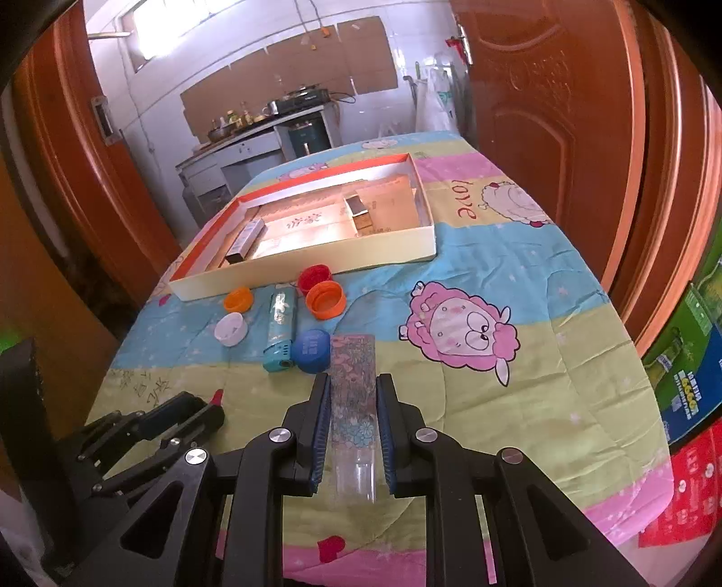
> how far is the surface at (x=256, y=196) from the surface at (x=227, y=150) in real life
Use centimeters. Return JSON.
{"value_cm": 158.0}
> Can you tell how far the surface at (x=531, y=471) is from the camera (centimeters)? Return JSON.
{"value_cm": 5.5}
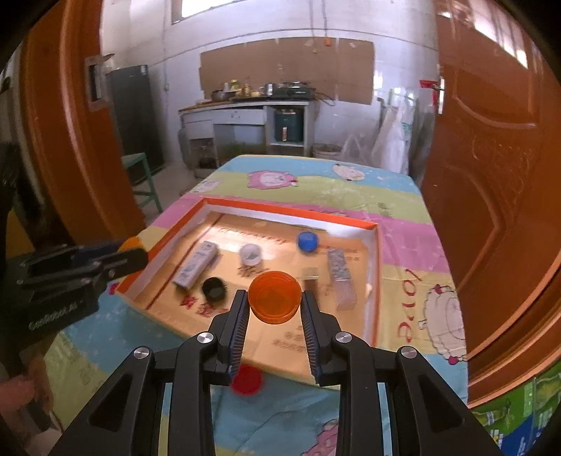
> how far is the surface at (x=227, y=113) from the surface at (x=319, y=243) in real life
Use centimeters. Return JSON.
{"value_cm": 168.1}
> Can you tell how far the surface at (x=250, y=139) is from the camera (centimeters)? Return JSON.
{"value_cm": 189.6}
